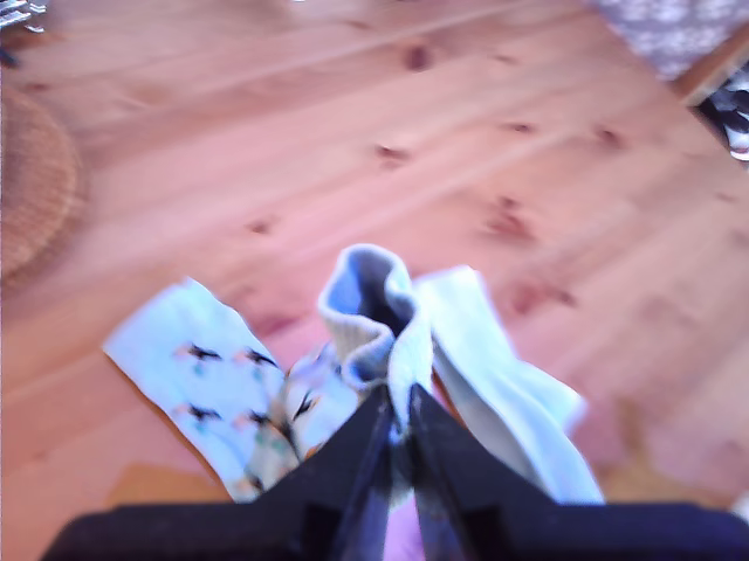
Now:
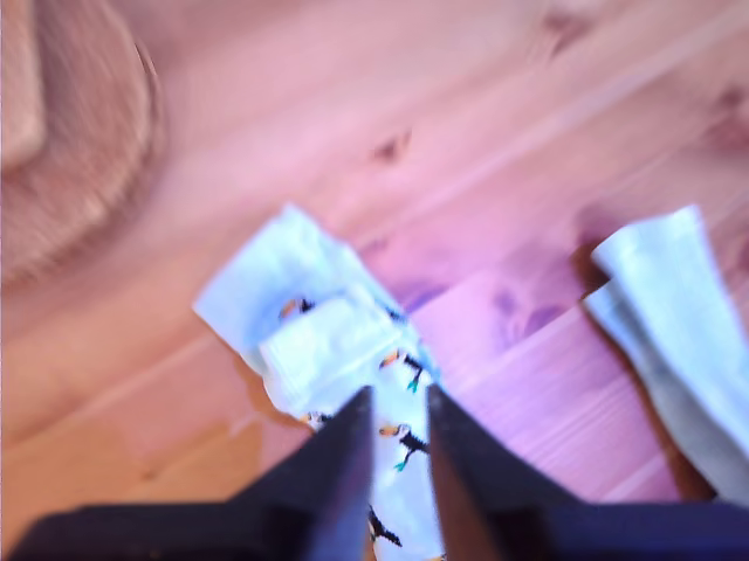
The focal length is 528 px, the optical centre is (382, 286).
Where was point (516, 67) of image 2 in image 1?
[355, 176]
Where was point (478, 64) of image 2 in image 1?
[327, 174]
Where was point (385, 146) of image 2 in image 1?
[256, 223]
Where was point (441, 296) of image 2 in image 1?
[292, 324]
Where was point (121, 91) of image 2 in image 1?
[57, 175]
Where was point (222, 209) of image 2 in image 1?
[127, 262]
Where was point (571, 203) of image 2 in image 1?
hidden
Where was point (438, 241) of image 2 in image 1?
[294, 288]
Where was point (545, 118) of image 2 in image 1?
[375, 210]
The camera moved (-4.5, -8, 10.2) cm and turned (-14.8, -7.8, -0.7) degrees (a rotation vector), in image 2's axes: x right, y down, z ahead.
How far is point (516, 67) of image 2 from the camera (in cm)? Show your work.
Match in image 1: (355, 176)
Lens distortion: small
Corrected for the turn = (355, 176) rotated by (14.8, 7.8, 0.7) degrees = (431, 21)
Shift in x = 431 - 516 = -85 px
Pixels from centre = 431 - 382 = 49 px
Depth = (focal length * move right - pixels from centre * move ahead) / shift = (528 * (-4.5) - 49 * 10.2) / (-85) = (-2376 - 499.8) / (-85) = -2875.8 / (-85) = 33.8 cm
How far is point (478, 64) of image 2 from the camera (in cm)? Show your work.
Match in image 1: (327, 174)
Lens distortion: small
Corrected for the turn = (327, 174) rotated by (14.8, 7.8, 0.7) degrees = (400, 20)
Shift in x = 400 - 478 = -78 px
Pixels from centre = 400 - 382 = 18 px
Depth = (focal length * move right - pixels from centre * move ahead) / shift = (528 * (-4.5) - 18 * 10.2) / (-78) = (-2376 - 183.6) / (-78) = -2559.6 / (-78) = 32.8 cm
